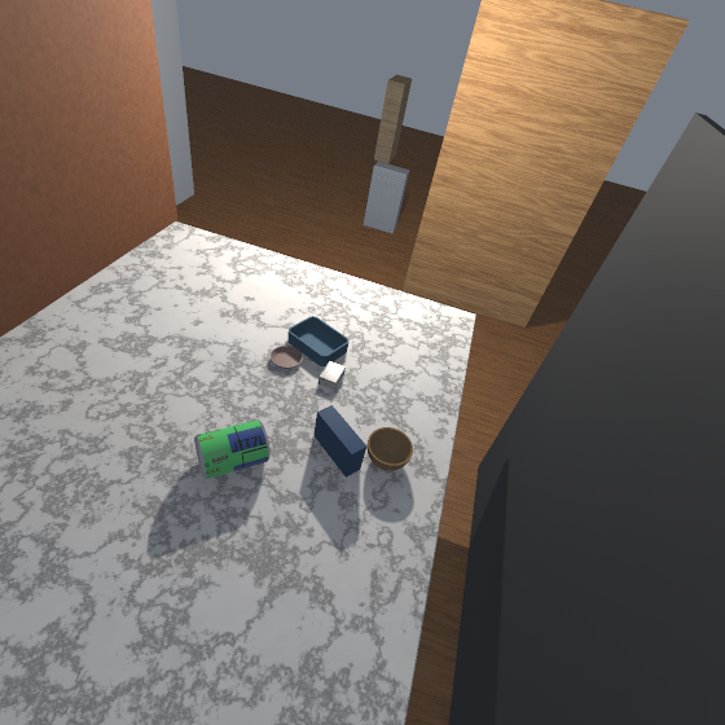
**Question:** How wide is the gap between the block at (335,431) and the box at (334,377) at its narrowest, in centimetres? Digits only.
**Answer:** 10

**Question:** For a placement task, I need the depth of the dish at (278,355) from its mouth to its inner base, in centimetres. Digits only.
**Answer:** 1

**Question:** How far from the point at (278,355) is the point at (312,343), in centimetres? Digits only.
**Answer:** 9

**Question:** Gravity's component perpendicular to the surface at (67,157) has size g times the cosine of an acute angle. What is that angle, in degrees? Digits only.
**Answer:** 90

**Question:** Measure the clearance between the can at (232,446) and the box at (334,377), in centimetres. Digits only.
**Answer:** 18

